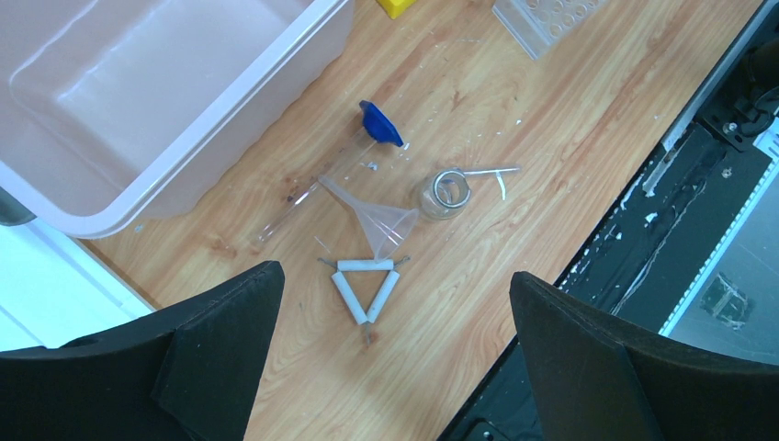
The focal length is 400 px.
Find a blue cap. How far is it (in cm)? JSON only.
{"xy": [379, 124], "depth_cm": 36.5}
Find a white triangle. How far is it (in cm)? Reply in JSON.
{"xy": [366, 289], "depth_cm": 39.5}
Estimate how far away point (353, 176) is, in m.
0.403
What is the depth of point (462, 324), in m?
0.404
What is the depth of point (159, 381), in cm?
7.4
